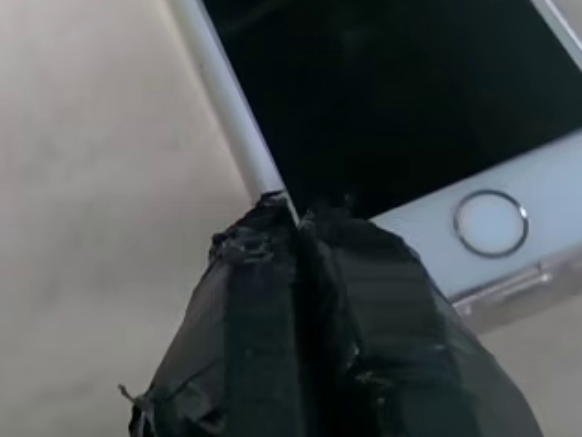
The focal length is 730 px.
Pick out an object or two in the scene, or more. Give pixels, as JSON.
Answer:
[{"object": "phone", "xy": [377, 13]}]

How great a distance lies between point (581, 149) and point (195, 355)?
0.07 m

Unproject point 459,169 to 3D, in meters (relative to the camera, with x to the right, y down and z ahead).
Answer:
(0.024, -0.007, 0.107)

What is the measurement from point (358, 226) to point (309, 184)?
23 mm

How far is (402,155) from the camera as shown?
10.9 cm

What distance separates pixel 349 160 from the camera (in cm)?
11.1

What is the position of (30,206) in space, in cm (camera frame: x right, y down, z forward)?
(-4.3, -0.2, 11.6)

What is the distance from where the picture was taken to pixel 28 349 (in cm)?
10.7

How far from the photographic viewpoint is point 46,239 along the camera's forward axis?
114mm

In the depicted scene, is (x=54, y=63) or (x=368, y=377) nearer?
(x=368, y=377)

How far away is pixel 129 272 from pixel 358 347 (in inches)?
2.14

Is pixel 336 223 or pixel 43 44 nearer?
pixel 336 223

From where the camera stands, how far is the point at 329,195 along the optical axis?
11.1cm

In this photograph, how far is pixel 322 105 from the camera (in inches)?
4.41

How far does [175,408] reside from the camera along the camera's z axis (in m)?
0.06

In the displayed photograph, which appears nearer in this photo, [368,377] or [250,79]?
[368,377]

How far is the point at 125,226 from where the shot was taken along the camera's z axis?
11.4cm
